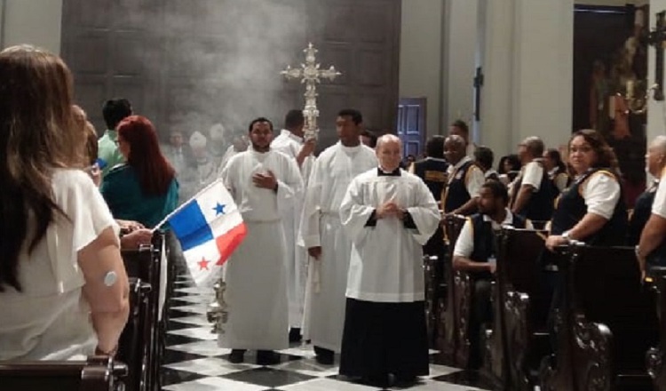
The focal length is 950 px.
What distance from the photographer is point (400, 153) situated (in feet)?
22.2

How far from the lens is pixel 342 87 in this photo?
53.0 ft

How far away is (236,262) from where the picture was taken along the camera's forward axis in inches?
293

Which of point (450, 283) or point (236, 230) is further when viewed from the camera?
point (450, 283)

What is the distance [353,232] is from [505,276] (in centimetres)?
107

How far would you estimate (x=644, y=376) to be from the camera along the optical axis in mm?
4902

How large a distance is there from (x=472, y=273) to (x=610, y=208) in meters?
1.74

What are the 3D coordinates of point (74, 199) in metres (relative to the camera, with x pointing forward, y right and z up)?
(2.35, -0.64, -0.01)

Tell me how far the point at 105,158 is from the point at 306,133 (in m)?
3.75

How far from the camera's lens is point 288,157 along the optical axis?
773 centimetres

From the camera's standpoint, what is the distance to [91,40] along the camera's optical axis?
15.4 metres

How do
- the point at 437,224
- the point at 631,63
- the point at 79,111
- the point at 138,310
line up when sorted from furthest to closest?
1. the point at 631,63
2. the point at 437,224
3. the point at 138,310
4. the point at 79,111

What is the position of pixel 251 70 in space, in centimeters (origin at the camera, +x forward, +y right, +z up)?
(1574, -135, 207)

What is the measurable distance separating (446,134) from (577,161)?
11062 mm

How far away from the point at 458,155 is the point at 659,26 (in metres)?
2.55

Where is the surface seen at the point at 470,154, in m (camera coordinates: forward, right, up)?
(13.66, 1.97, 0.59)

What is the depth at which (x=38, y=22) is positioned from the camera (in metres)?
15.0

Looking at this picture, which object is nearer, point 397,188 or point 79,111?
point 79,111

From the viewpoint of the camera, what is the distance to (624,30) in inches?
723

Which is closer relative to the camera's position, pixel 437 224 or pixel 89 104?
pixel 437 224

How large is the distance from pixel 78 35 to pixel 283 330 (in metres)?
9.49

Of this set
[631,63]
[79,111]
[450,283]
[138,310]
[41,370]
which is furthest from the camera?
[631,63]

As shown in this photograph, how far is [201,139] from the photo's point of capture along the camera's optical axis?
15070mm
